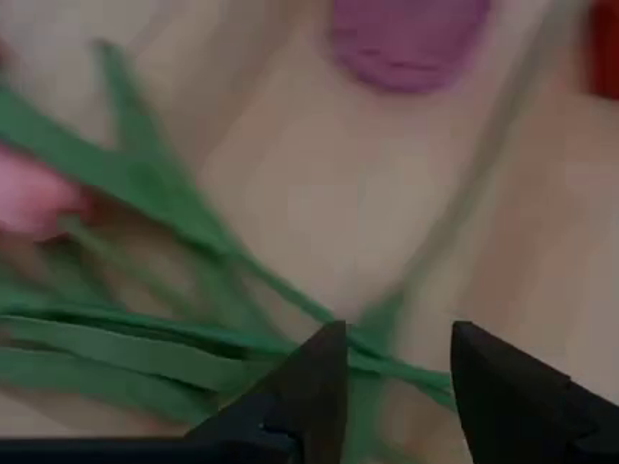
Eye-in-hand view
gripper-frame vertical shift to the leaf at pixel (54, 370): Down 2.7 centimetres.
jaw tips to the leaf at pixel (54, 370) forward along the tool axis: 3.1 centimetres.
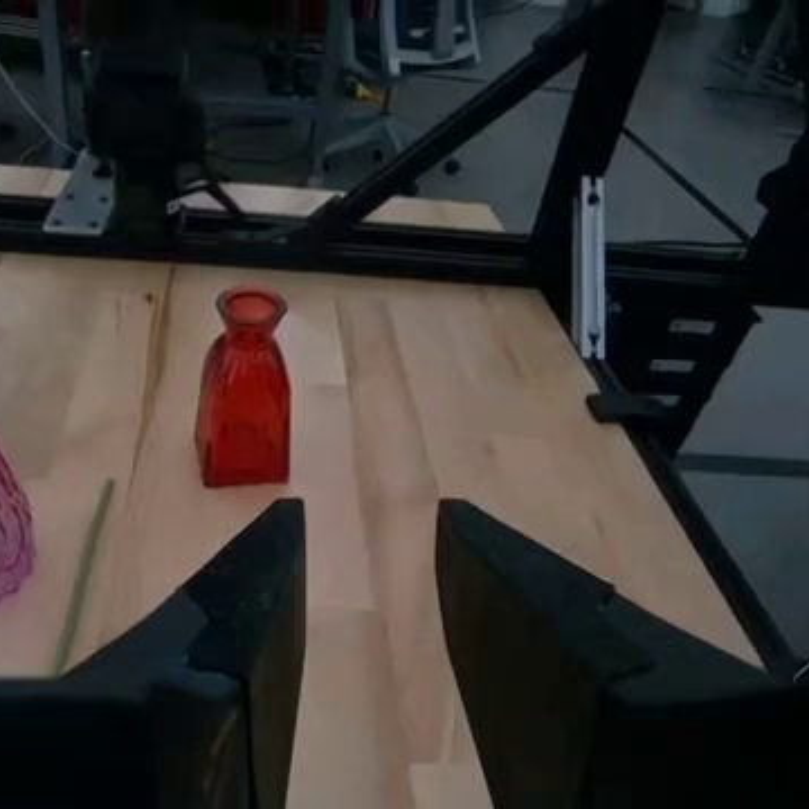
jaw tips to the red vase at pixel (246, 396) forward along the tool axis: 28.4 centimetres.
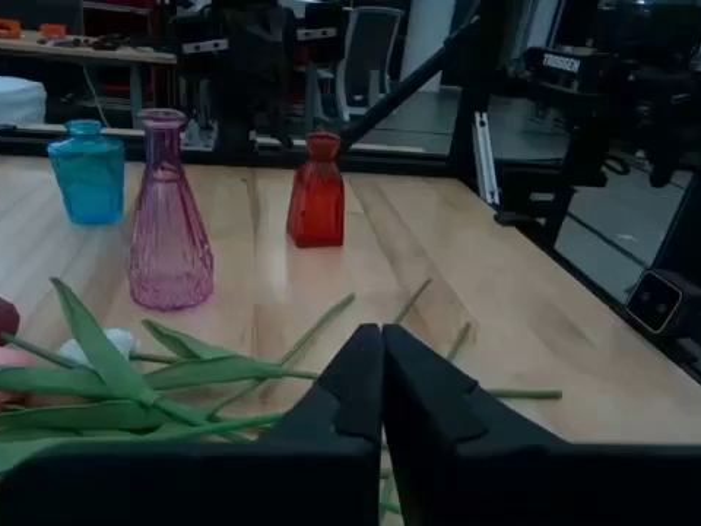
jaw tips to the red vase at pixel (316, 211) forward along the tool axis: 37.8 centimetres.
